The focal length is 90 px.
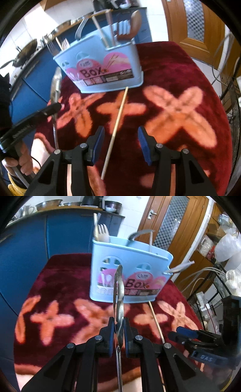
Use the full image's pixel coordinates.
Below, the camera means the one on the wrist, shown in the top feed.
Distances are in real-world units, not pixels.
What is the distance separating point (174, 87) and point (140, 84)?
0.259 feet

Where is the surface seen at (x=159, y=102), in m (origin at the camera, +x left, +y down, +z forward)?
(-0.073, -0.003, 0.167)

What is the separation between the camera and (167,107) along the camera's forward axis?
0.510ft

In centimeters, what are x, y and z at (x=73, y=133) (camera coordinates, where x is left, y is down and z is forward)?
(10.7, 6.5, 18.1)

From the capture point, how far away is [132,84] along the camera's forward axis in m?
0.208

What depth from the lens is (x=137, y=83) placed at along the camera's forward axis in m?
0.205

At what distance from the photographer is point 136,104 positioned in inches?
7.04

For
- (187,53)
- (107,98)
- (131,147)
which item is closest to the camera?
(131,147)

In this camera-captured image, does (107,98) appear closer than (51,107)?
No

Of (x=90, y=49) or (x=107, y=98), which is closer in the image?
(x=90, y=49)

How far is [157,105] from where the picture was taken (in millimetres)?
165

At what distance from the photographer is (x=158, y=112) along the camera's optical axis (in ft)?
0.506

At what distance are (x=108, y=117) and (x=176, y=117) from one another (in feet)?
0.411

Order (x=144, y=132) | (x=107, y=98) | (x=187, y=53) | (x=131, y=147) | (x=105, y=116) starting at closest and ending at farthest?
(x=144, y=132) → (x=131, y=147) → (x=105, y=116) → (x=107, y=98) → (x=187, y=53)

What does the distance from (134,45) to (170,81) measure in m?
0.115

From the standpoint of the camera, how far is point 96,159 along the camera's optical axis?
0.072m

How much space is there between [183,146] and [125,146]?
0.090 m

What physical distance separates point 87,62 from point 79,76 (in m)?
0.054

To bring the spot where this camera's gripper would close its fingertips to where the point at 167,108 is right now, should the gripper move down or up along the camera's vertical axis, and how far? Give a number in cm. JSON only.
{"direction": "up", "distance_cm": 2.9}

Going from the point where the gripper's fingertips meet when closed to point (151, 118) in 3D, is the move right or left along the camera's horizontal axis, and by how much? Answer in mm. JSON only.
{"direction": "right", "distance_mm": 52}

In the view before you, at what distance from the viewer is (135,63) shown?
0.167 metres

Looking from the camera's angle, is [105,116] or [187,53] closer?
[105,116]

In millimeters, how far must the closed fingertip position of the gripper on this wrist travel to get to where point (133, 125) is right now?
32

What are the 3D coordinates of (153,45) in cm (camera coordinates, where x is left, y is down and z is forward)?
(-14.1, -25.3, 31.5)

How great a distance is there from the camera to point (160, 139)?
0.125 m

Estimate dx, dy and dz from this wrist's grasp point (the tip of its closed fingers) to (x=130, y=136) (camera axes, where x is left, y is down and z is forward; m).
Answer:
(-0.015, 0.016, 0.014)

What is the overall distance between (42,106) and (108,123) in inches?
26.93
